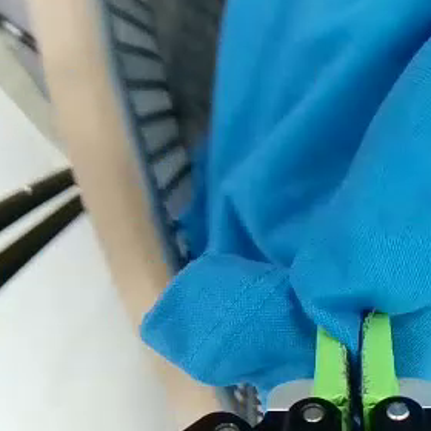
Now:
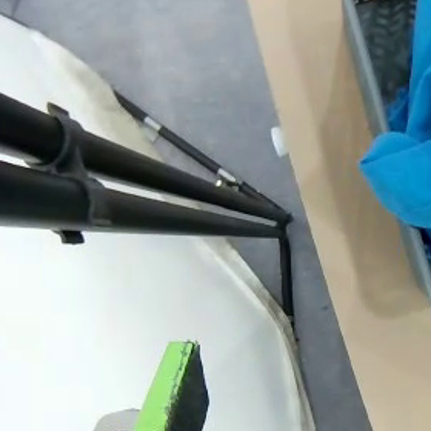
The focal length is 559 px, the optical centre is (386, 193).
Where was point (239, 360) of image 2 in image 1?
[104, 316]
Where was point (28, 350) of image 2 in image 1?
out of view
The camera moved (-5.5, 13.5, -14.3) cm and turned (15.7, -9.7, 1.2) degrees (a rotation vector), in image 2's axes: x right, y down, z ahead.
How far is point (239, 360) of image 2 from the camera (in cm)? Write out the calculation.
Same point in image 1: (104, 316)
Lens distortion: too large to triangulate
Estimated depth ≈ 94.1 cm
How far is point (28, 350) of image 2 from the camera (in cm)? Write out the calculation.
Same point in image 1: out of view, so can't triangulate
Estimated depth ≈ 47.3 cm
